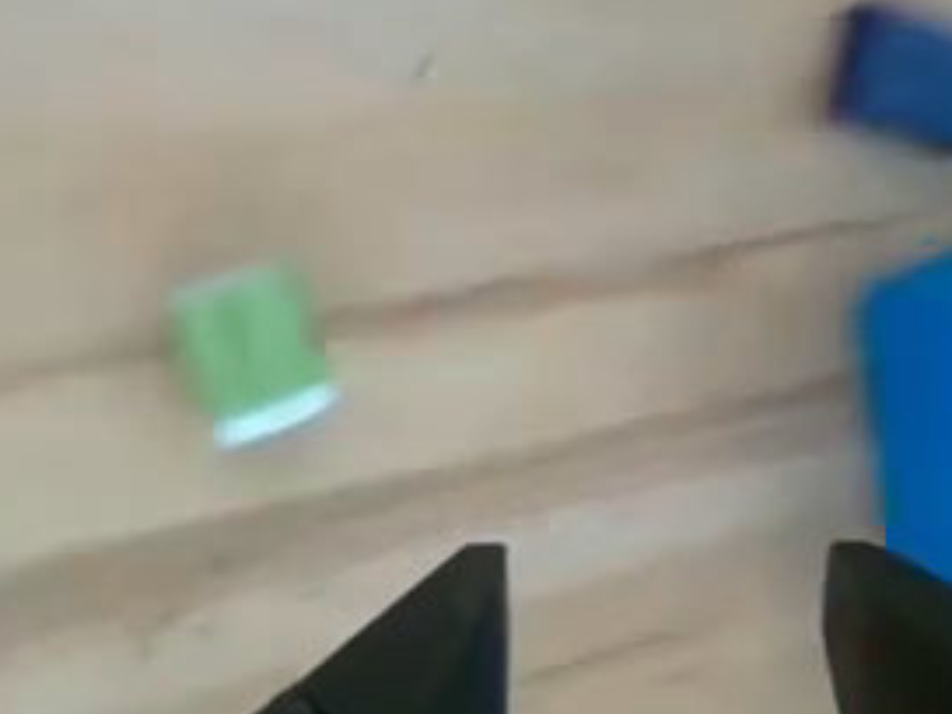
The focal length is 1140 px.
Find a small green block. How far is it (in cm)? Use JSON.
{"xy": [243, 316], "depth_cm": 26.0}
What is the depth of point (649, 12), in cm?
31.8
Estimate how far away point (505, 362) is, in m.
0.323
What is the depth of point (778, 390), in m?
0.371
